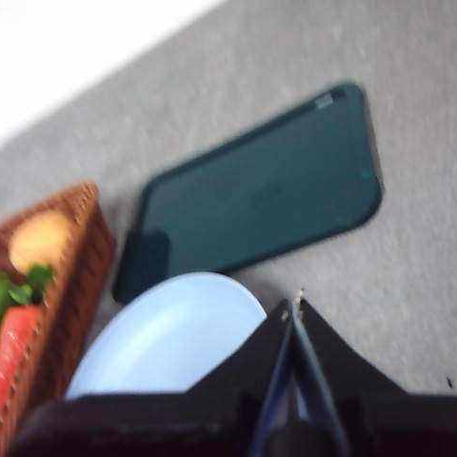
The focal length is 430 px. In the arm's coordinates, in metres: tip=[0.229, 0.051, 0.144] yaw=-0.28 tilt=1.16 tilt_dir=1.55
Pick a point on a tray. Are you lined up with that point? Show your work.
Tray: pixel (257, 205)
Going straight down, the gripper lands at: (431, 449)
Gap right in the image ≈ -0.103 m
Gap up in the image ≈ 0.198 m
Image right, in the arm's axes = (cos(yaw), sin(yaw)) = (cos(-0.28), sin(-0.28)) = (0.961, -0.276)
Image up, in the arm's axes = (-sin(yaw), cos(yaw)) = (0.276, 0.961)
Move = gap right * image right + gap up * image up = -0.103 * (0.961, -0.276) + 0.198 * (0.276, 0.961) = (-0.044, 0.219) m
Target = tip + move = (0.229, 0.051) + (-0.044, 0.219) = (0.185, 0.270) m
Length of the move = sqrt((-0.044)^2 + 0.219^2) = 0.223 m
Lined up (within 0.02 m)? 0.223 >= 0.02, so no
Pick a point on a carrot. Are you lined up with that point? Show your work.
Carrot: pixel (10, 337)
Going straight down, the gripper lands at: (431, 449)
Gap right in the image ≈ -0.321 m
Gap up in the image ≈ 0.111 m
Image right, in the arm's axes = (cos(yaw), sin(yaw)) = (cos(-0.28), sin(-0.28)) = (0.961, -0.276)
Image up, in the arm's axes = (-sin(yaw), cos(yaw)) = (0.276, 0.961)
Move = gap right * image right + gap up * image up = -0.321 * (0.961, -0.276) + 0.111 * (0.276, 0.961) = (-0.278, 0.195) m
Target = tip + move = (0.229, 0.051) + (-0.278, 0.195) = (-0.049, 0.246) m
Length of the move = sqrt((-0.278)^2 + 0.195^2) = 0.340 m
Lined up (within 0.02 m)? 0.340 >= 0.02, so no
